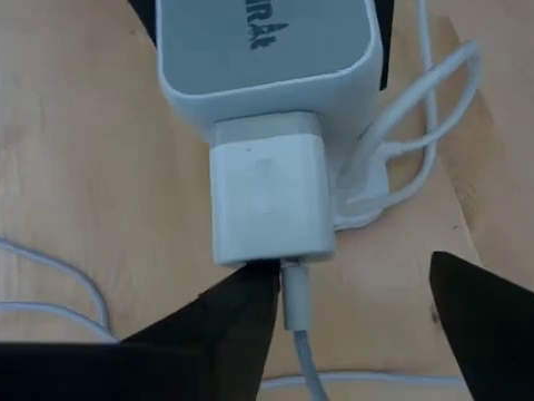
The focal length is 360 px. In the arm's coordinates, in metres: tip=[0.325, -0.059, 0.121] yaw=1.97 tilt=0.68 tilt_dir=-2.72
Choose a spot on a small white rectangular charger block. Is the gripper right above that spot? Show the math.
Small white rectangular charger block: at (269, 201)
Spot straight below the gripper: (339, 298)
Offset right in the image ≈ -0.021 m
Offset up in the image ≈ 0.012 m
Image right, in the arm's axes = (cos(yaw), sin(yaw)) = (cos(1.97), sin(1.97)) = (-0.389, 0.921)
Image up, in the arm's axes = (-sin(yaw), cos(yaw)) = (-0.921, -0.389)
Move = offset right · image right + offset up · image up = -0.021 · (-0.389, 0.921) + 0.012 · (-0.921, -0.389) = (-0.003, -0.024) m
Target = tip + move = (0.325, -0.059) + (-0.003, -0.024) = (0.322, -0.083) m
Distance to move = √((-0.003)² + (-0.024)²) = 0.024 m
Lined up (within 0.02 m)? 0.024 ≥ 0.02, so no
